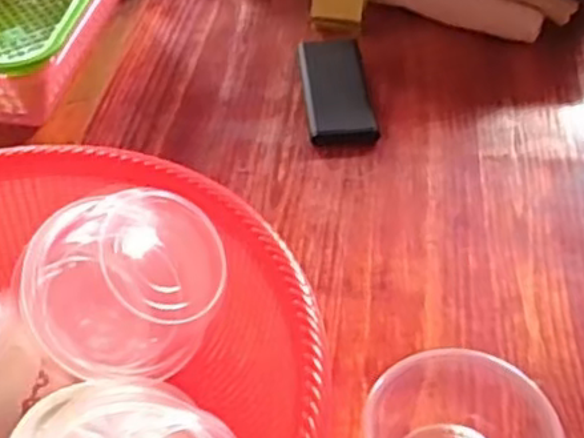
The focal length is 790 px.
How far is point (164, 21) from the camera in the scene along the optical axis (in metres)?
0.85

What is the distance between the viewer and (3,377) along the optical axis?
1.581 feet

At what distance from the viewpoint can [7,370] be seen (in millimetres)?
485

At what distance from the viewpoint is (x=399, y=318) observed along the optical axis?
58.8 centimetres

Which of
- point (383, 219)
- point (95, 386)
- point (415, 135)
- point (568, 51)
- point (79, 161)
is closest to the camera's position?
point (95, 386)

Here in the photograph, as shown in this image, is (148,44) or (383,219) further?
(148,44)

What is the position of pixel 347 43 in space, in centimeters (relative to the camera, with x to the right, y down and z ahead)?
(5.7, -17.9, 79.0)

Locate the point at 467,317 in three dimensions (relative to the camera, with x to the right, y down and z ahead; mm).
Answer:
(130, 72, 587)

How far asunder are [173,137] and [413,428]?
341mm

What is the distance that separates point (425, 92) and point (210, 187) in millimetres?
322

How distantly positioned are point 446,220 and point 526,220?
0.07 meters

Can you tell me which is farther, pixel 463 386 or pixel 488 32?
pixel 488 32

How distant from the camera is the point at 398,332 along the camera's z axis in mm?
581

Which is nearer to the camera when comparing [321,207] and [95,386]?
[95,386]

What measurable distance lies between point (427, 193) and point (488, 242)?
0.227 feet

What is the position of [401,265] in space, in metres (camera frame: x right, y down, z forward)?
(0.086, 0.036, 0.620)

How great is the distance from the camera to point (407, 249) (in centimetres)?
62.9

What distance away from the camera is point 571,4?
0.78m

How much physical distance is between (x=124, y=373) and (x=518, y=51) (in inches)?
21.40

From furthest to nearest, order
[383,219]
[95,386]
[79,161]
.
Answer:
[383,219], [79,161], [95,386]

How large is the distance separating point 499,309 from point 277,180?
0.709 feet

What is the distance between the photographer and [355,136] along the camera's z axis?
706 mm

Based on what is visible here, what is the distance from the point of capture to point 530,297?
0.59m
